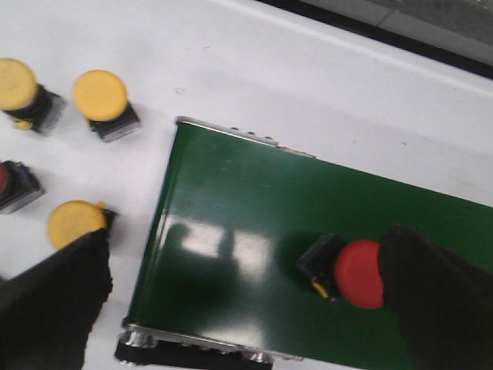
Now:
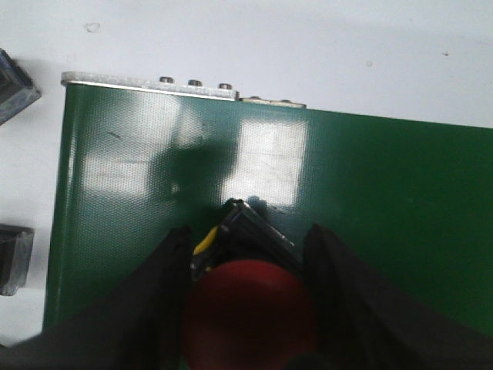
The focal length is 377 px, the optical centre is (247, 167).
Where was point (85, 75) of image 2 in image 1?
[192, 119]
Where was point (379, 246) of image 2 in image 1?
hidden
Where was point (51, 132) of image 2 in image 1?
[142, 152]
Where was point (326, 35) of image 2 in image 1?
[328, 118]
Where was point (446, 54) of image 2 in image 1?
[405, 143]
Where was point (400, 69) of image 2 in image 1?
[374, 148]
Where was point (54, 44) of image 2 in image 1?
[154, 97]
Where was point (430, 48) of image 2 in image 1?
[394, 138]
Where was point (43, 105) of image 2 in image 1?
[140, 133]
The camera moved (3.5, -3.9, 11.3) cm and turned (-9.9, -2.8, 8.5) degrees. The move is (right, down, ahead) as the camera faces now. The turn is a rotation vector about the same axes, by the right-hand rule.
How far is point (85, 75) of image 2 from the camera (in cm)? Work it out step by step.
Match in image 1: (192, 119)
Lens distortion: small
Without the rotation = (192, 119) rotated by (9.9, 2.8, -8.5) degrees = (197, 59)
Shift in x = 197 - 85 = 112 px
Pixels from centre = 197 - 247 = -50 px
Depth = (focal length * move right - pixels from centre * move ahead) / shift = (377 * 3.5 - (-50) * 11.3) / 112 = (1319.5 - (-565)) / 112 = 1884.5 / 112 = 16.8 cm
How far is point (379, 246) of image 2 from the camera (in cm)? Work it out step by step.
Match in image 1: hidden, so can't triangulate
Depth by eye ≈ 18.3 cm
